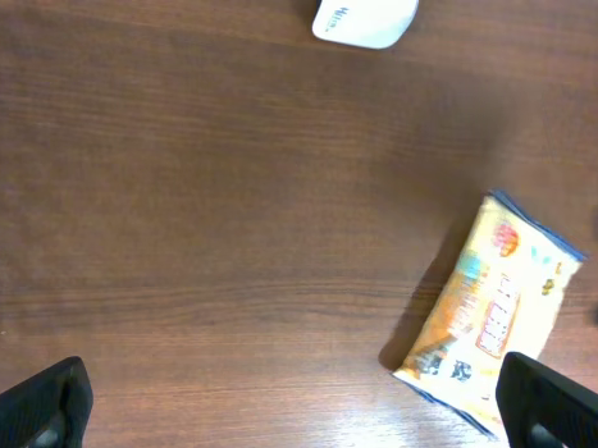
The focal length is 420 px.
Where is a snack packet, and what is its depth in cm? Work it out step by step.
Pixel: (493, 315)
Opposite edges: (447, 405), (540, 225)
Size in the image = √((540 - 447)² + (405 - 225)²) = 203 px
Physical size ≈ 21.7 cm
Depth = focal length × physical size / size in the image = 420 × 21.7 / 203 = 44.9 cm
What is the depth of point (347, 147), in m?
0.426
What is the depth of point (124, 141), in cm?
37.5
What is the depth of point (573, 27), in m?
0.502
